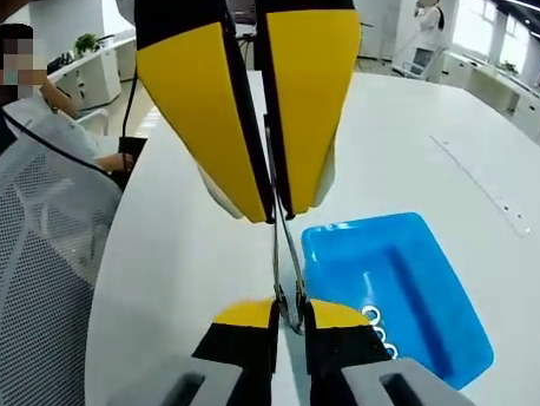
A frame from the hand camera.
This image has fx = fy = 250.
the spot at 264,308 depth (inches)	3.8
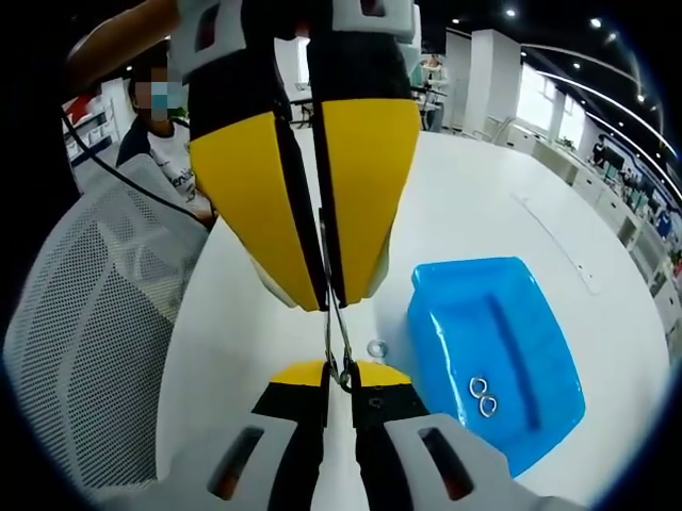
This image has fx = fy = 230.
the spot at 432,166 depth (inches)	17.3
